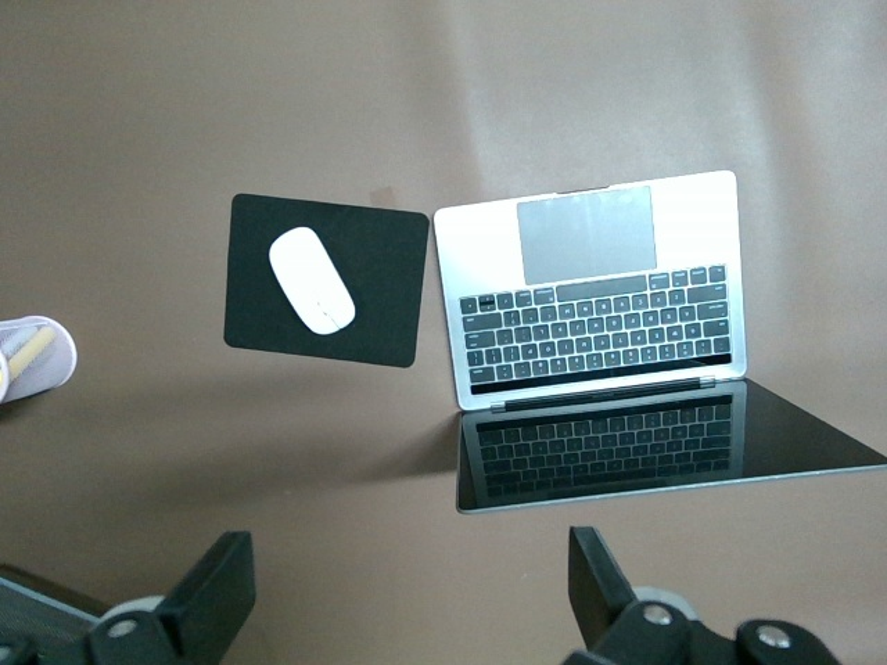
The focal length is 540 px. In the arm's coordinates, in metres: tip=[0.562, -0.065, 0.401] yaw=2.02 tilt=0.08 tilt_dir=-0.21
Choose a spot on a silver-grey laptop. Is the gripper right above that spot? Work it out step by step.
Silver-grey laptop: at (589, 294)
Where the gripper would land: (456, 341)
Gap right in the image ≈ 0.138 m
Gap up in the image ≈ 0.047 m
Image right, in the arm's axes = (cos(yaw), sin(yaw)) = (cos(2.02), sin(2.02)) = (-0.434, 0.901)
Image up, in the arm's axes = (-sin(yaw), cos(yaw)) = (-0.901, -0.434)
Move = gap right × image right + gap up × image up = 0.138 × (-0.434, 0.901) + 0.047 × (-0.901, -0.434) = (-0.102, 0.104) m
New position = tip + move = (0.562, -0.065) + (-0.102, 0.104) = (0.460, 0.039) m
Length of the move = √((-0.102)² + 0.104²) = 0.146 m
Lined up (within 0.02 m)? 0.146 ≥ 0.02, so no
